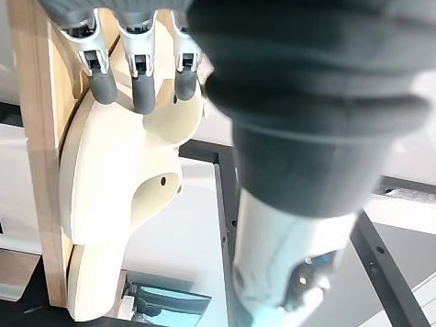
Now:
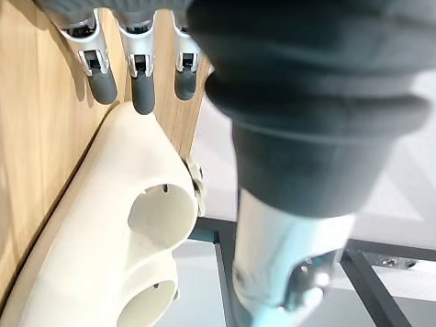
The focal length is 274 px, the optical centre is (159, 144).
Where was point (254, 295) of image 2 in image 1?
on the gripper
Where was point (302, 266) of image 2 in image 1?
on the gripper
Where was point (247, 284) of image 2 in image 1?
on the gripper
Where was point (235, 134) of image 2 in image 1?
on the gripper
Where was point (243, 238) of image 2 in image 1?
on the gripper
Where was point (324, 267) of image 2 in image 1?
on the gripper
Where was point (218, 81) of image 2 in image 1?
on the gripper
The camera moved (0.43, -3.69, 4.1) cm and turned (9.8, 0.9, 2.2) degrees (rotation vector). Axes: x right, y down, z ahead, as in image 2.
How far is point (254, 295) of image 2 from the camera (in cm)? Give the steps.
Same point in image 1: it moves with the camera, so can't triangulate
Depth by eye: about 8.1 cm
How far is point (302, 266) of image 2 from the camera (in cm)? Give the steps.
Same point in image 1: it moves with the camera, so can't triangulate
Depth by eye: about 6.8 cm
